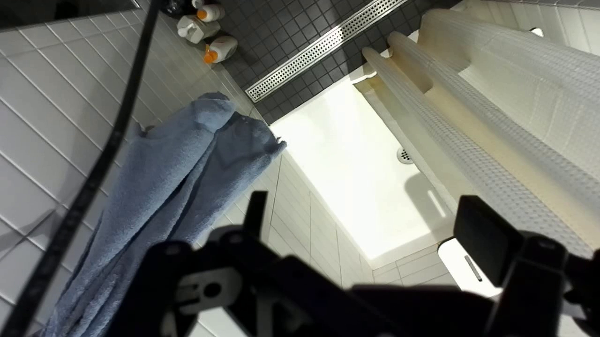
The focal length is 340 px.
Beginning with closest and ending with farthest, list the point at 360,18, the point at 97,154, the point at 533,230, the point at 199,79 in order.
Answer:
the point at 533,230
the point at 97,154
the point at 199,79
the point at 360,18

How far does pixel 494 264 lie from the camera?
5.13 inches

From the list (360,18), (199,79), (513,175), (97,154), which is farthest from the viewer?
(360,18)

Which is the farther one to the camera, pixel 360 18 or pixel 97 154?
pixel 360 18

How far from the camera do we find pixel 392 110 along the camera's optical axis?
96.9cm

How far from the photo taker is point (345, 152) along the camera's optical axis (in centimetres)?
163.5

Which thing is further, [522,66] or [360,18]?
[360,18]

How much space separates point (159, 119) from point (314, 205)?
88.7 centimetres

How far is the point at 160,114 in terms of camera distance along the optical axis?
0.88 m

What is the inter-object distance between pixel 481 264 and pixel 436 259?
1.67 meters

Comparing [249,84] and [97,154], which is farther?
[249,84]

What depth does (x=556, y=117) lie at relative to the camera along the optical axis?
570mm

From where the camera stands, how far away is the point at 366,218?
1.79 meters

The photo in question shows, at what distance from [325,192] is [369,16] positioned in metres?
0.83

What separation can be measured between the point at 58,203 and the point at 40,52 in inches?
12.11

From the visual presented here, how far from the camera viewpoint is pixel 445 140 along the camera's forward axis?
0.61 meters

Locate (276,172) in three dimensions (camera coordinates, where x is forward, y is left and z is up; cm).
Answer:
(136.0, 9.4, -1.7)

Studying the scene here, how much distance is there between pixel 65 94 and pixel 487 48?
35.88 inches

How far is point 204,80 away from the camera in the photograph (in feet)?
4.04

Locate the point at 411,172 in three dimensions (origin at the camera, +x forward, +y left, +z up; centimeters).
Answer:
(165.9, -53.5, -1.8)

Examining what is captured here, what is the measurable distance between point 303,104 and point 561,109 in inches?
42.54

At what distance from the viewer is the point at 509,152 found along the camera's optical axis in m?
0.52

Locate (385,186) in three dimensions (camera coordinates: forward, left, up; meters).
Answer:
(1.701, -0.419, -0.086)
